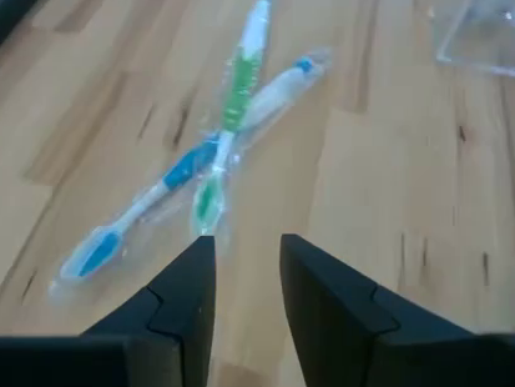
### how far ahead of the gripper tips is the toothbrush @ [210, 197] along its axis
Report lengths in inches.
2.7in.

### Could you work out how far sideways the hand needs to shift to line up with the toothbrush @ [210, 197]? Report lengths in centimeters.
Left: 1.2cm.

